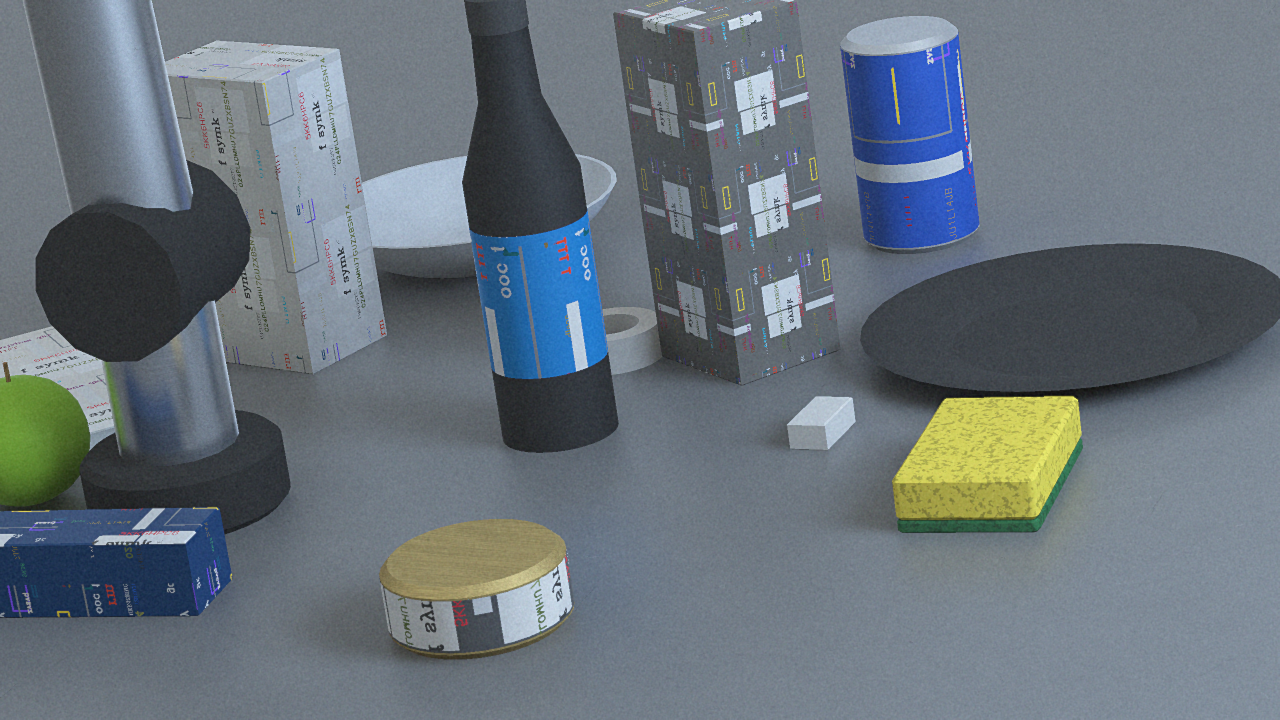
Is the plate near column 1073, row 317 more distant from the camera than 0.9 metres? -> Yes.
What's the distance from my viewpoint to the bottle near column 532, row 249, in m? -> About 1.87 metres.
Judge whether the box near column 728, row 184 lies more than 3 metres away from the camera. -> No.
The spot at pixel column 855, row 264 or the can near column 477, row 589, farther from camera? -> The spot at pixel column 855, row 264.
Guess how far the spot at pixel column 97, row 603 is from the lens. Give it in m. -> About 1.78 metres.
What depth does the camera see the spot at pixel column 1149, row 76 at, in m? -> About 2.40 metres.
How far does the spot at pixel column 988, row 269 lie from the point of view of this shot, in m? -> About 2.04 metres.
